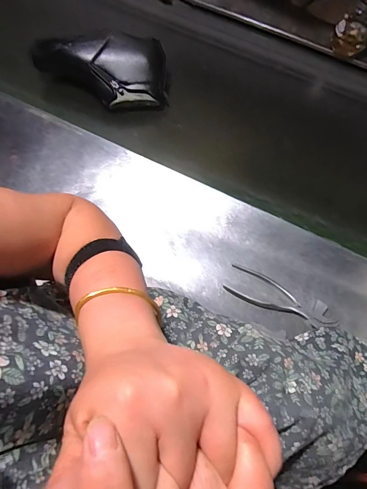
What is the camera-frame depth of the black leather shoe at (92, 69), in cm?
68.9
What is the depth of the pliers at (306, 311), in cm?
55.3
